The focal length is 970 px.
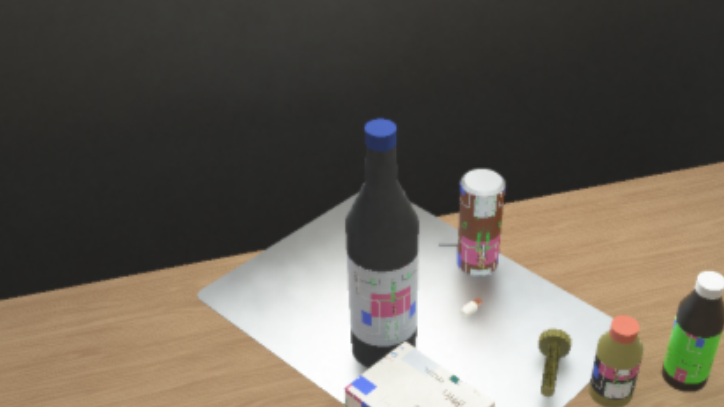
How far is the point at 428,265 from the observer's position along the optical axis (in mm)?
1239

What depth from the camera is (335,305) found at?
118.5 centimetres

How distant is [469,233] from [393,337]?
0.184 metres

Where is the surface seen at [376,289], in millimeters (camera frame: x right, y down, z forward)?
(15, 91, 1023)

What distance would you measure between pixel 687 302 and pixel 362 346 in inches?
14.25

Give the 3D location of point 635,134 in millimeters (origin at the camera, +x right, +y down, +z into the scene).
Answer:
(486, -124, 1704)

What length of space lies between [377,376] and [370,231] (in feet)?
0.500

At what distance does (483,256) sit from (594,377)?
226mm

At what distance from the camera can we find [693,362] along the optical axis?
1.027 meters

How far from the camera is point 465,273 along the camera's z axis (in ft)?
4.016

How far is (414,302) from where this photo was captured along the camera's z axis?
3.484 ft

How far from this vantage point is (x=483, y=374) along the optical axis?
1088 millimetres

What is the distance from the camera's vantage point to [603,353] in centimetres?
100.8

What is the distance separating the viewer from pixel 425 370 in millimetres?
1009
